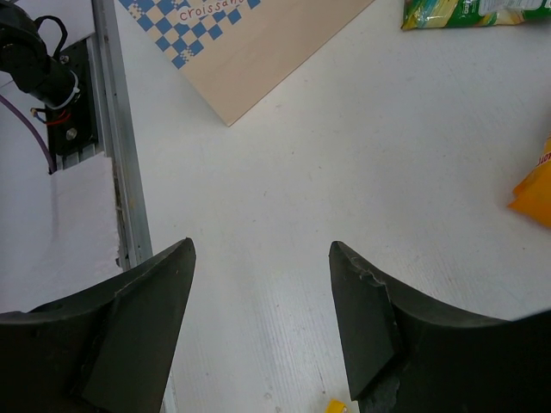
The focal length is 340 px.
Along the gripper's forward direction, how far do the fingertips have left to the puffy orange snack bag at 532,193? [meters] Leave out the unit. 0.100
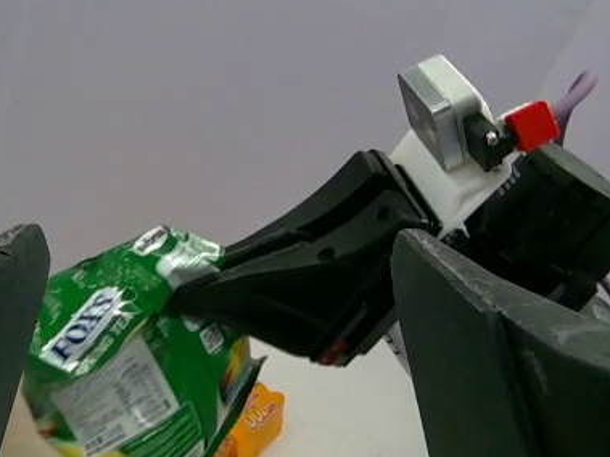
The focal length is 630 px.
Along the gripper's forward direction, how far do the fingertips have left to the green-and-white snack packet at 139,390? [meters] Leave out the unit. 0.025
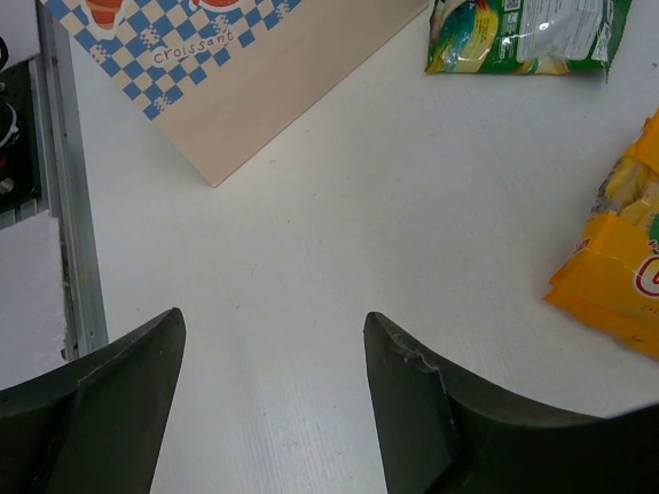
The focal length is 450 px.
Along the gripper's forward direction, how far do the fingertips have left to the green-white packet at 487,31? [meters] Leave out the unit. 0.325
